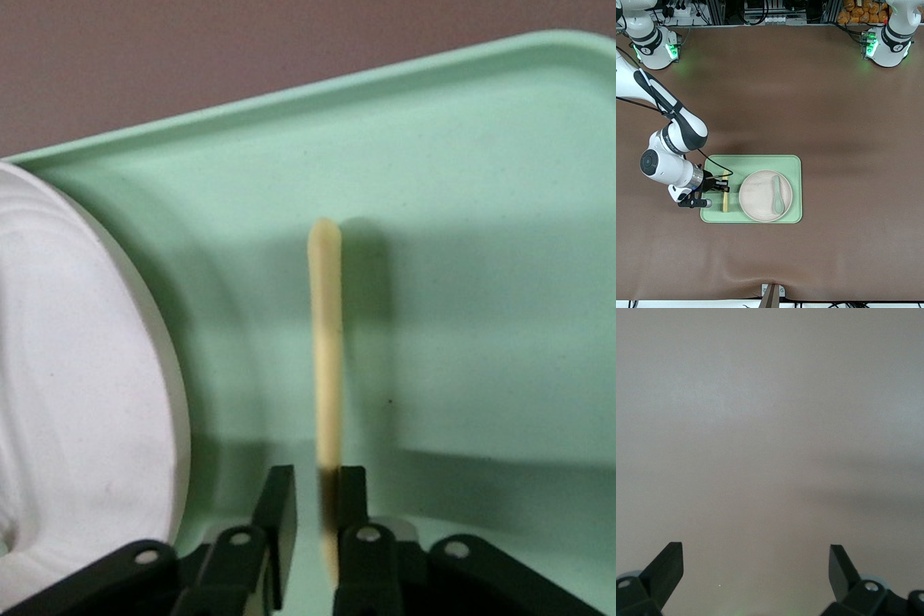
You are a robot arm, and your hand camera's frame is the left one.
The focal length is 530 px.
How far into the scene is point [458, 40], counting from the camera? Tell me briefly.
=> Approximately 13.9 cm.
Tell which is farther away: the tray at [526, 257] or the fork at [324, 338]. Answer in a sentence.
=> The fork lies farther out.
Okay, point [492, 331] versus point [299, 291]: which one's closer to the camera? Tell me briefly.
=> Closer: point [492, 331]
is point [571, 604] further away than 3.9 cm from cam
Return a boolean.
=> true
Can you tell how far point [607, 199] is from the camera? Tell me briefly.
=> Estimated at 12.3 cm.
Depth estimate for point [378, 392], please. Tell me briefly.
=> Estimated at 16.2 cm.
